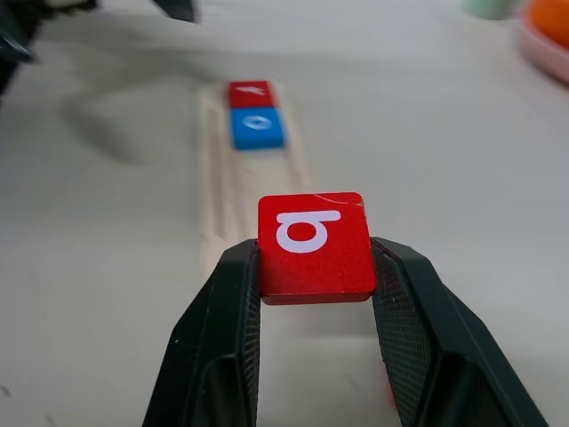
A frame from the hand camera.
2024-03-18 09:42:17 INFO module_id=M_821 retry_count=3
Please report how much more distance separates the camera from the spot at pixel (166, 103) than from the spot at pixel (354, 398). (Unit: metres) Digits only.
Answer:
0.132
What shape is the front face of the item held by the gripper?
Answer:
It is roughly square with rounded corners.
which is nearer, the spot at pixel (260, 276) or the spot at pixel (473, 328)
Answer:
spot at pixel (473, 328)
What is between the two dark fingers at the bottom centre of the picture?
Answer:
It is a red block or tile with a white letter-like symbol on it.
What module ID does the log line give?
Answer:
The module ID in the log line is M_821.
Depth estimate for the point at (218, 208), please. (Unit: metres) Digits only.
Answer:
0.183
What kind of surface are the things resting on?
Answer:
They are resting on a plain, pale whitish-grey surface.
